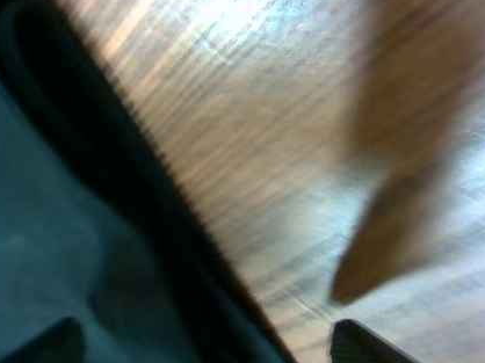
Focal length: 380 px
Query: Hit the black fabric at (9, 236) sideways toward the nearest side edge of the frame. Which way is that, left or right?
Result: left
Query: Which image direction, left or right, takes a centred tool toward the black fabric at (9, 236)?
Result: left
